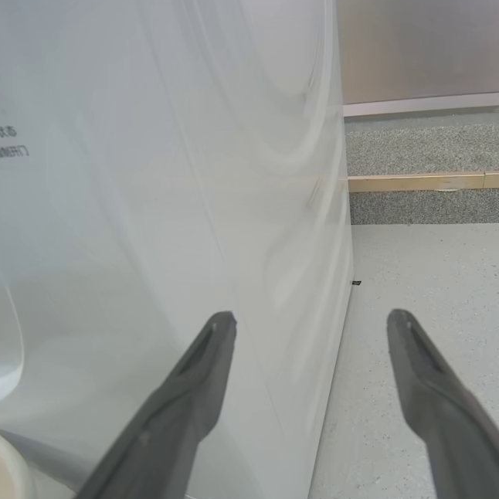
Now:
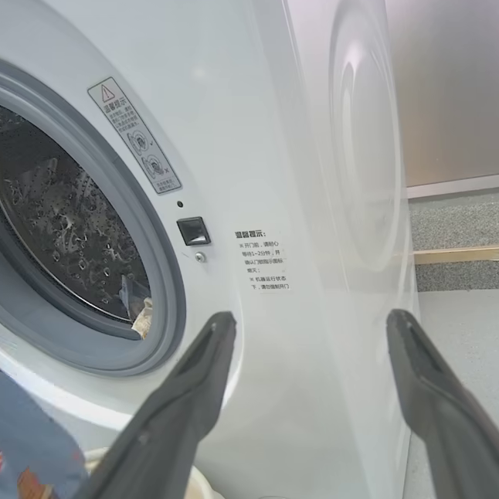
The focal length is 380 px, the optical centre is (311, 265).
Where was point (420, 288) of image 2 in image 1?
[356, 220]
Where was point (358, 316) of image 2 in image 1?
[228, 234]
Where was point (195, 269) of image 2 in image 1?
out of view
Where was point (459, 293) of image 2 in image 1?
[397, 227]
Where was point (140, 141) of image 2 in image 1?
out of view
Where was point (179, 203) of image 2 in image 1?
out of view
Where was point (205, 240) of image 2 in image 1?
out of view
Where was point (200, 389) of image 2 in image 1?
on the gripper
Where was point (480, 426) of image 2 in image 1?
on the gripper
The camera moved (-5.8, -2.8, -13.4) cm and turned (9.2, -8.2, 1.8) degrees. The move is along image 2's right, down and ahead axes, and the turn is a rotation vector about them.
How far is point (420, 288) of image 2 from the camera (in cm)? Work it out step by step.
In image 1: (356, 220)
Lens distortion: small
With the camera's turn undone = (356, 220) rotated by (-9.2, 8.2, -1.8) degrees = (412, 279)
Disparity in y = 279 − 288 = -9 px, too small to triangulate
Depth by eye ≈ 94.8 cm
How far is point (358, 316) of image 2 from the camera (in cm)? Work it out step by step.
In image 1: (228, 234)
Lens distortion: small
With the camera's turn undone = (228, 234) rotated by (-9.2, 8.2, -1.8) degrees = (284, 297)
Disparity in x = 284 − 358 = -74 px
Pixels from centre = 284 − 311 = -27 px
Depth = (focal length × move right − pixels from centre × move ahead) ÷ disparity = (380 × (-5.8) − (-27) × (-13.4)) ÷ (-74) = (-2204 − 361.8) ÷ (-74) = -2565.8 ÷ (-74) = 34.7 cm
